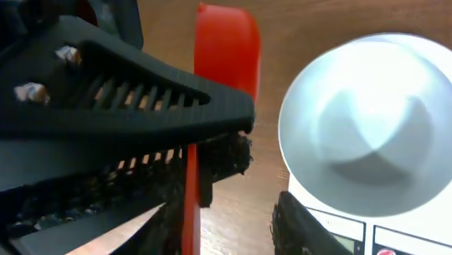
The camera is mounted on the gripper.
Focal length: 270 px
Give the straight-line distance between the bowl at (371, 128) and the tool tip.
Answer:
16.6 cm
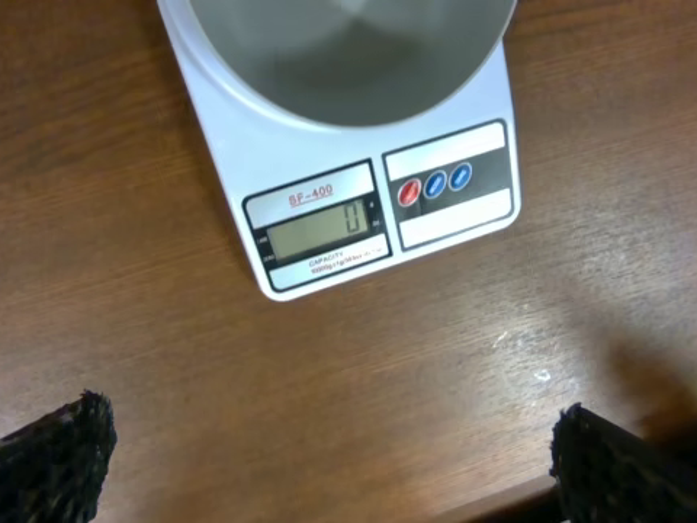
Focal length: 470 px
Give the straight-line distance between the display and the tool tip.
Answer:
15.9 cm
